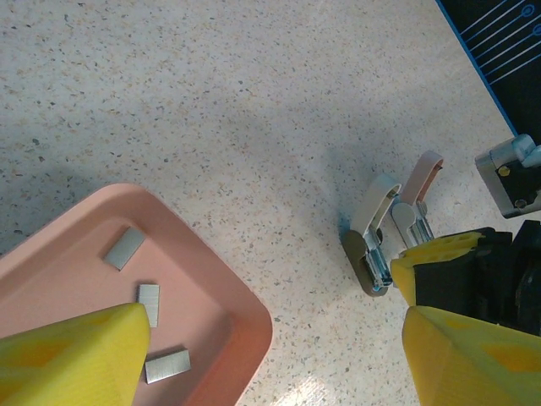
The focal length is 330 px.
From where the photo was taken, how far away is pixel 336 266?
0.944 feet

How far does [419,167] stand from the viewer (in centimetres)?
30.8

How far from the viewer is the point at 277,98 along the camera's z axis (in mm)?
317

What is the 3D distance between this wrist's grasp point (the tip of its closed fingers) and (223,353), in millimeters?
140

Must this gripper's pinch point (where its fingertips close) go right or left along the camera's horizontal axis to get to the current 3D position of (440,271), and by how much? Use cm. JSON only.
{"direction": "right", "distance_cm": 10.7}

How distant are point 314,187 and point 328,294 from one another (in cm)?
9.6

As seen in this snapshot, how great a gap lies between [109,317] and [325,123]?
298 mm

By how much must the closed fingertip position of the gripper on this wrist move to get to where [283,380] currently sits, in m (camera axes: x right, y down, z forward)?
(0.008, 0.092, 0.139)

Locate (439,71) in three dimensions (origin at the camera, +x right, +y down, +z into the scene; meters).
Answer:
(0.264, -0.205, 0.510)

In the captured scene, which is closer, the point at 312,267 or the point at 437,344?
the point at 437,344

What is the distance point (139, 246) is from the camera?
0.691 feet

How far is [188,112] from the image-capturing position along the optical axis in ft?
0.86

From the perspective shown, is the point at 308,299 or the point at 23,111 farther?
the point at 308,299

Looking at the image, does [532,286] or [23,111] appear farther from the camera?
[23,111]

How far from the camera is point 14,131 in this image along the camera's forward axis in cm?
19.8

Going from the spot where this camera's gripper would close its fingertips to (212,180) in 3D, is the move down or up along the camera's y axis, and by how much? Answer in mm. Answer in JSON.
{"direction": "up", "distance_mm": 51}

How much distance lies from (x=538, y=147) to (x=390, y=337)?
0.20 meters

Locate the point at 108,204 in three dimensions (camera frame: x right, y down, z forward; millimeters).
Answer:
(-91, 1, 185)

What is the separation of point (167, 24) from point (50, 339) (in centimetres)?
28.1

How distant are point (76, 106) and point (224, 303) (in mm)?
167

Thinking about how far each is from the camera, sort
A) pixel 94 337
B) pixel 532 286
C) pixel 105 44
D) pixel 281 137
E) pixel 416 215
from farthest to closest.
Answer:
pixel 416 215 > pixel 281 137 > pixel 105 44 > pixel 532 286 > pixel 94 337

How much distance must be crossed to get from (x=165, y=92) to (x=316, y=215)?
0.16 metres

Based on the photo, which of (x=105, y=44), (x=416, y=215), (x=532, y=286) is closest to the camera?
(x=532, y=286)

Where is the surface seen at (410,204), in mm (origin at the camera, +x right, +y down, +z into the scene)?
(139, 2, 326)

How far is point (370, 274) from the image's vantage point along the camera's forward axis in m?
0.29

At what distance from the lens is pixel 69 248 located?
0.19 meters

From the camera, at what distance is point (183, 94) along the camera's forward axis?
10.48 inches
